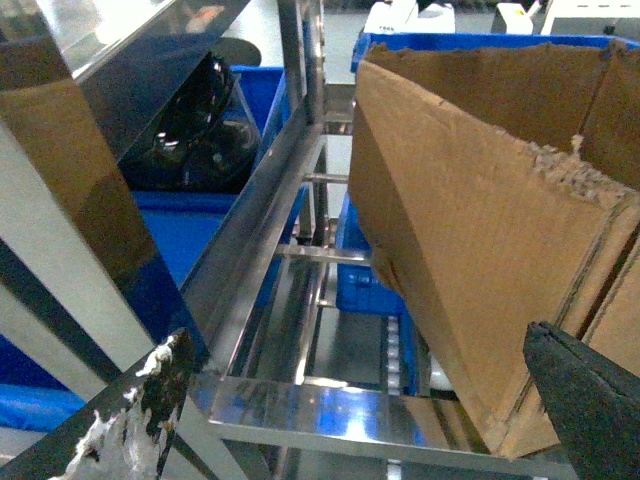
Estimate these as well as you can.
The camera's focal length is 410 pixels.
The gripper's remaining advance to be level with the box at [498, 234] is 10.6 centimeters.
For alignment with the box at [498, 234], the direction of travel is right.
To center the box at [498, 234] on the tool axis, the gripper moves 7.8 centimeters right and 2.8 centimeters down.
